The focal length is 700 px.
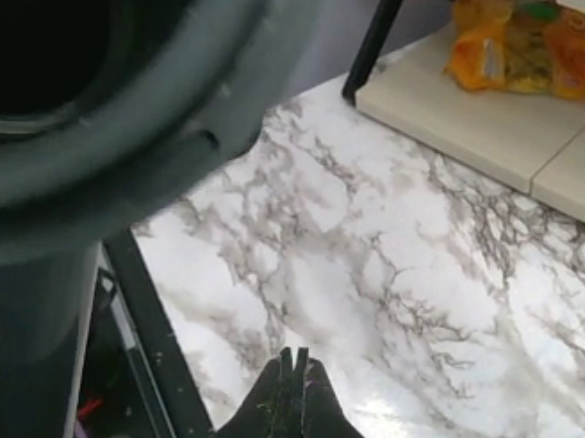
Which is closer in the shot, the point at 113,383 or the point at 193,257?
the point at 113,383

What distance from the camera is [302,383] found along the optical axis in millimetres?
124

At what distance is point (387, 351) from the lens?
599mm

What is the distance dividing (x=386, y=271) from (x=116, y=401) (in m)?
0.272

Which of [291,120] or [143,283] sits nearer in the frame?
[143,283]

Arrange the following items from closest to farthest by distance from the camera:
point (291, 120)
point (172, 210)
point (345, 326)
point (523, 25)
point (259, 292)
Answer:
point (345, 326) < point (259, 292) < point (523, 25) < point (172, 210) < point (291, 120)

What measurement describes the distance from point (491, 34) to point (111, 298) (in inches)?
17.98

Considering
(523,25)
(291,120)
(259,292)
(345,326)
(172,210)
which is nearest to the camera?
(345,326)

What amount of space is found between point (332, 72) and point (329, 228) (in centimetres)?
26.3

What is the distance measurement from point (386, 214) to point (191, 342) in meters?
0.230

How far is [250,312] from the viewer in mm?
658

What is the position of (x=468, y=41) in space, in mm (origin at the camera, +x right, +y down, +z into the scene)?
(178, -178, 717)

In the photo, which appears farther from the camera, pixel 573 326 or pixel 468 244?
pixel 468 244

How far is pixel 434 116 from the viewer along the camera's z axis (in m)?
0.746

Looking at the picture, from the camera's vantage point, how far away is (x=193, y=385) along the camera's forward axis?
618 millimetres

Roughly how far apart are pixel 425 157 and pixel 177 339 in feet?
1.046

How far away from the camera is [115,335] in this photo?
2.158 ft

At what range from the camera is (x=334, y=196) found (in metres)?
0.735

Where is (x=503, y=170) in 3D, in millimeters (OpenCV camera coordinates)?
(207, -47, 682)

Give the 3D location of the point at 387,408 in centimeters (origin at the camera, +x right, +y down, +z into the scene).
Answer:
(7.9, 15.6, 56.3)

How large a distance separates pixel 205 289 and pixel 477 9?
402 mm

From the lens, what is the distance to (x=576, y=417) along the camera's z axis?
1.720 ft

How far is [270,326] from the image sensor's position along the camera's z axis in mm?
643
